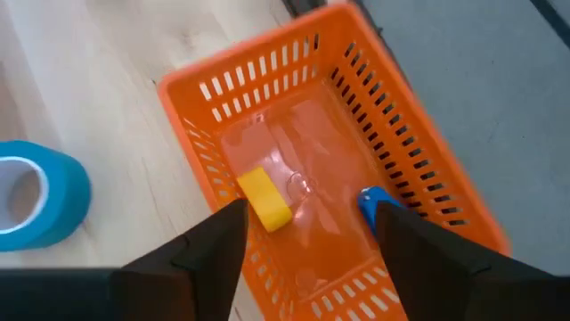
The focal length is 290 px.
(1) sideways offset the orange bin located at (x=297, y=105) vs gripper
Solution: 2 millimetres to the left.
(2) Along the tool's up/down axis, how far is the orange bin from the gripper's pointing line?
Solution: 22 millimetres up.
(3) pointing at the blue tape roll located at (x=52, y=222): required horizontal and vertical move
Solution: 138 millimetres to the left and 31 millimetres down.
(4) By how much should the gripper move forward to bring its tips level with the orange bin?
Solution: Around 104 millimetres.
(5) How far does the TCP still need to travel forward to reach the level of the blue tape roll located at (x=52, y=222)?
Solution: Around 39 millimetres.
